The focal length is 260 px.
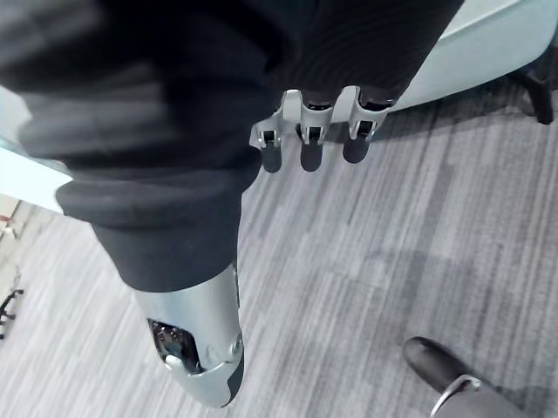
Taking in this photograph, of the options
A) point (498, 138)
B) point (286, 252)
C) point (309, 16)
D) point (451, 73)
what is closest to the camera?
point (309, 16)

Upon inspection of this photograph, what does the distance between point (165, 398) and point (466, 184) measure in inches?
43.19

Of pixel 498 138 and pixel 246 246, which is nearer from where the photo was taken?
pixel 498 138

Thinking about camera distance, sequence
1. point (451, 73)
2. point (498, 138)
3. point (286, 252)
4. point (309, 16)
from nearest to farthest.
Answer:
point (309, 16)
point (451, 73)
point (498, 138)
point (286, 252)

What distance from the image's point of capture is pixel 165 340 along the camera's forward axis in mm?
82

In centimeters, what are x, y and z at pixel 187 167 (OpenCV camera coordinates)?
(-1.4, -0.9, 4.4)

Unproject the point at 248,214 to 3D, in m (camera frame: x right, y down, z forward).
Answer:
(-0.096, -0.017, 1.043)

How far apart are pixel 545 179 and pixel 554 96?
0.200m

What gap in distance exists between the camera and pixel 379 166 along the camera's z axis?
74.7cm

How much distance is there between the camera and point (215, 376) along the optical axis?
0.300ft

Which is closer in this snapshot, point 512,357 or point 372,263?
point 512,357

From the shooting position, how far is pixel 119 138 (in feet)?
0.135

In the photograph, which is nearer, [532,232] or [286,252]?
[532,232]

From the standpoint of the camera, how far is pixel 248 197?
3.574 feet

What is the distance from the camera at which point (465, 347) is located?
48.9 centimetres

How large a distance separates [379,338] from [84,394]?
1.432 m

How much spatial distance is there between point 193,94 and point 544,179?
726 mm

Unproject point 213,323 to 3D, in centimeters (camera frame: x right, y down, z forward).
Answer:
(-1.5, 2.7, 6.9)

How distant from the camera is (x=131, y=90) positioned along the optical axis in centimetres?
3.7

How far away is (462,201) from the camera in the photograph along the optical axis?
585 millimetres

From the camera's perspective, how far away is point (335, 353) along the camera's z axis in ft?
2.029

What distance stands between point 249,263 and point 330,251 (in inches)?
12.15

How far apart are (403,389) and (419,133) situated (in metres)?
0.614
